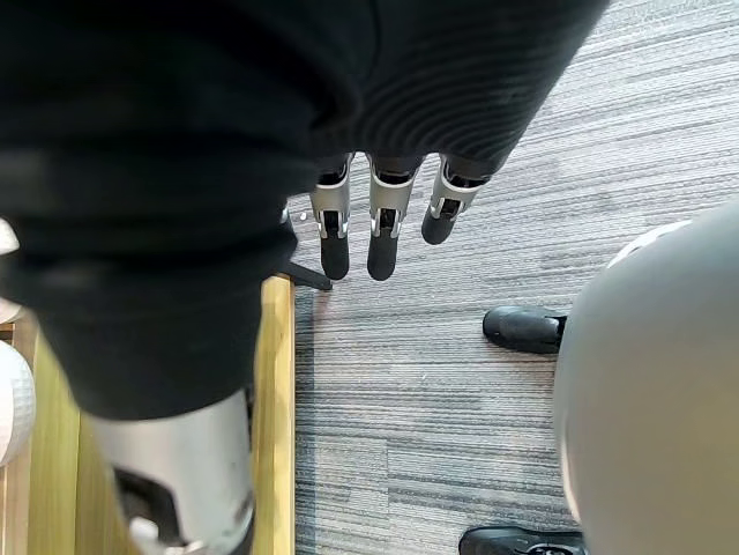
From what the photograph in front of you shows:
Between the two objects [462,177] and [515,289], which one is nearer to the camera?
[462,177]

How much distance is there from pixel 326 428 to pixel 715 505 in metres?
0.57

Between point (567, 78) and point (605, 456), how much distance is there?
0.59 metres

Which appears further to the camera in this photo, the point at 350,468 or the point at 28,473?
the point at 350,468

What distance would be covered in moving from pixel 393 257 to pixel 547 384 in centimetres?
45.1

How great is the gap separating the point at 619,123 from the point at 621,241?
0.580ft

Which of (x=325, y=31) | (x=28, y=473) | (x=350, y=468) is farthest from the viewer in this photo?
(x=350, y=468)

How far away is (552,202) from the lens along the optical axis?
1.738 feet

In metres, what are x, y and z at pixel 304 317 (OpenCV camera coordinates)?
(-0.108, 0.051, 0.680)

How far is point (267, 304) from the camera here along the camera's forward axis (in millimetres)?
579

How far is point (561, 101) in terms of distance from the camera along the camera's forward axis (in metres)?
0.54

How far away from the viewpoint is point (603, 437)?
16.4cm

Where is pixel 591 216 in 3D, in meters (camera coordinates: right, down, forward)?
(0.338, -0.108, 0.507)

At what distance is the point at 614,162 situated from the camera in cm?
50.4

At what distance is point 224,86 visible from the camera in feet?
0.13

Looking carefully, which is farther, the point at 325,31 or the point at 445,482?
the point at 445,482

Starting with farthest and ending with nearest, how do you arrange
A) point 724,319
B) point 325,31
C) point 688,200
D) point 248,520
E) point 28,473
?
point 688,200
point 28,473
point 724,319
point 248,520
point 325,31

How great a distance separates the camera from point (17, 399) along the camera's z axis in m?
0.22

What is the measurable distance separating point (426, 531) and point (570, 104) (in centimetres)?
70.0

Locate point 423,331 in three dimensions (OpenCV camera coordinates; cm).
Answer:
(10.7, 6.8, 58.6)

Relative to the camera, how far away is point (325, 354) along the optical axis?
653 millimetres

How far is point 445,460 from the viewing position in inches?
21.64

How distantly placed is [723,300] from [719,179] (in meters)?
0.49
